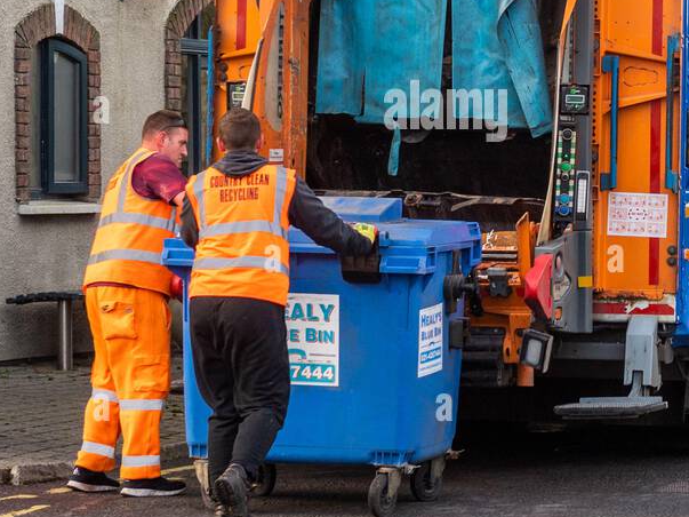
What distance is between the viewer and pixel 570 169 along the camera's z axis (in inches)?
413

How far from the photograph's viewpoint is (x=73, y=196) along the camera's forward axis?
17111mm

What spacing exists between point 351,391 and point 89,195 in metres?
7.92

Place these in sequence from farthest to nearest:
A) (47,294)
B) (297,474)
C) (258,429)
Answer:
(47,294), (297,474), (258,429)

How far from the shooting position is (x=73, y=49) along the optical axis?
671 inches

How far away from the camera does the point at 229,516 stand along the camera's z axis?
898cm

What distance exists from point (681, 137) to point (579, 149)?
48 centimetres

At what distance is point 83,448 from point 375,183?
6.78 feet

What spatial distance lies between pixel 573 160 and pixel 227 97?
1.73m

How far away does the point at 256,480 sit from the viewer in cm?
970

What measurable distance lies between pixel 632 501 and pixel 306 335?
1.67 m

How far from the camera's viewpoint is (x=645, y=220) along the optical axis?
1059 centimetres

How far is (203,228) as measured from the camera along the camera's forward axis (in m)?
9.29

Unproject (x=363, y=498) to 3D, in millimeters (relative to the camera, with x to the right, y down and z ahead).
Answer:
(85, 1037, 10258)

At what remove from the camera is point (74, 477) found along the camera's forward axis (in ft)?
34.4

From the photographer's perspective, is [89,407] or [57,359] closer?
[89,407]

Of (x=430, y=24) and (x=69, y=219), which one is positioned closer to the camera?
(x=430, y=24)

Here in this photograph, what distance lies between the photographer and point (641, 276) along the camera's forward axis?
10.7 meters

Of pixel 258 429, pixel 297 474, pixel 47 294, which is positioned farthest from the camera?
pixel 47 294

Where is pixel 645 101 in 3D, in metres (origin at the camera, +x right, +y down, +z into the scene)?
(1.35, -0.70, 10.48)

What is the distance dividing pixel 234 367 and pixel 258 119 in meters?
1.17

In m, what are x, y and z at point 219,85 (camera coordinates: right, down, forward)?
(-0.59, -0.82, 11.14)

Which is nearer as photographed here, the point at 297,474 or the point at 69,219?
the point at 297,474
